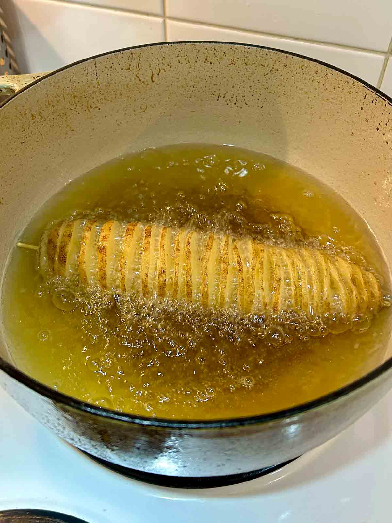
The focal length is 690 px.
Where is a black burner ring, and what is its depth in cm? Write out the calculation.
Pixel: (184, 479)
Opposite edges: (82, 451), (294, 460)
Apparent size = sqrt((294 - 82)^2 + (460 - 451)^2) = 212 px
Actual size ≈ 11.0 cm
Depth = focal length * actual size / apparent size = 690 * 11.0 / 212 = 35.8 cm
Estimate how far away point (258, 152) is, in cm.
50.5
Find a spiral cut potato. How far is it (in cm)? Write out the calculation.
Pixel: (208, 269)
Opposite edges: (41, 245), (381, 295)
Apparent size = sqrt((381 - 41)^2 + (295 - 245)^2) = 344 px
Actual size ≈ 21.2 cm
Depth = focal length * actual size / apparent size = 690 * 21.2 / 344 = 42.5 cm
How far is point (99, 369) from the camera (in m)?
0.412
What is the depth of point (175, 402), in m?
0.400
